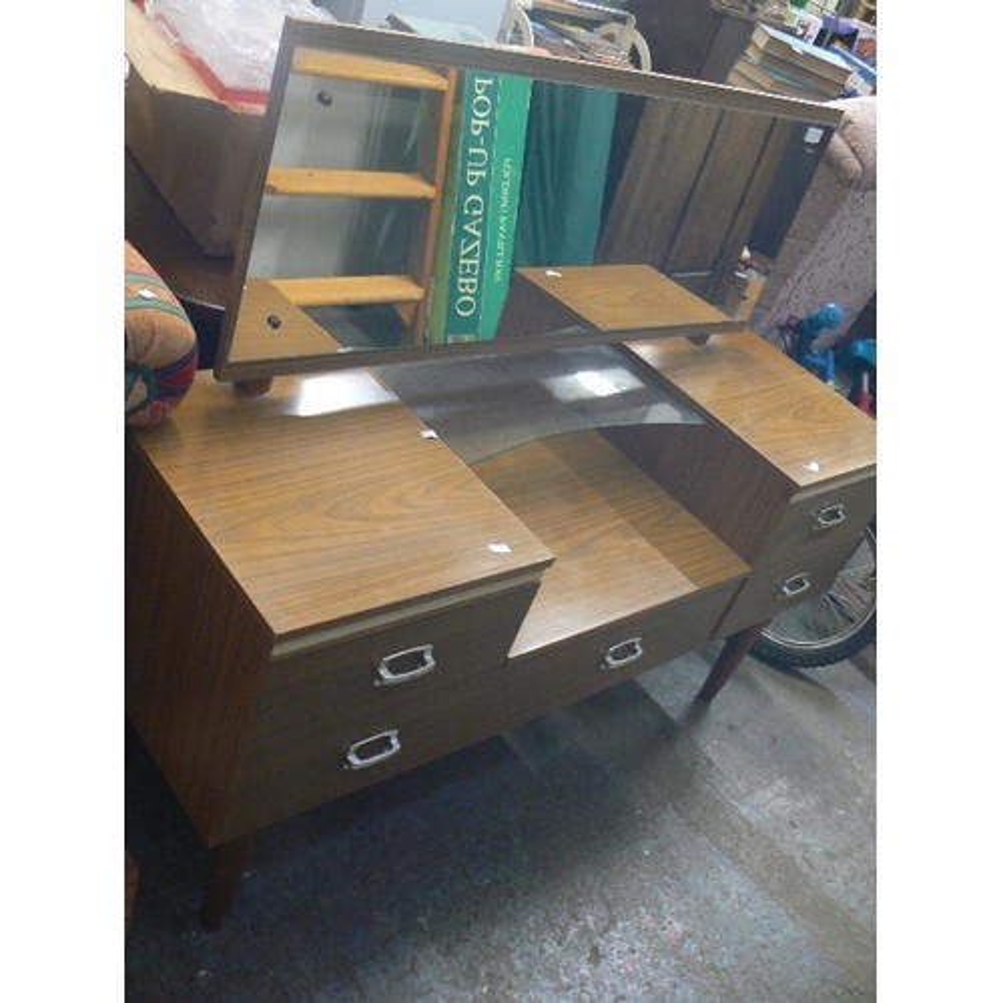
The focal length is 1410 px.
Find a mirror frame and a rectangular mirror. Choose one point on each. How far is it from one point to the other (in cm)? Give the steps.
Mirror frame: pixel (466, 61), depth ≈ 213.6 cm
Rectangular mirror: pixel (498, 201), depth ≈ 233.8 cm
Offset across the image ≈ 17.6 cm
Depth offset = 233.8 − 213.6 = 20.2 cm
Straight-line distance = √(offset across the image² + depth offset²) = √(17.6² + 20.2²) = 26.8 cm
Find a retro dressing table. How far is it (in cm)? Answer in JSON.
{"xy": [464, 520], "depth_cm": 220.5}
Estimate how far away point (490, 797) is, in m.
2.78
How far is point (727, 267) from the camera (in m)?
2.87
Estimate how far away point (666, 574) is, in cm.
265.3
